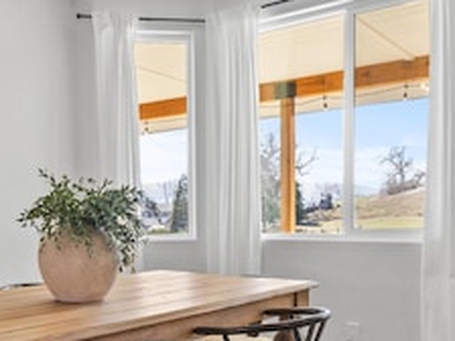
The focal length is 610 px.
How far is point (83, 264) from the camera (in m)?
2.203
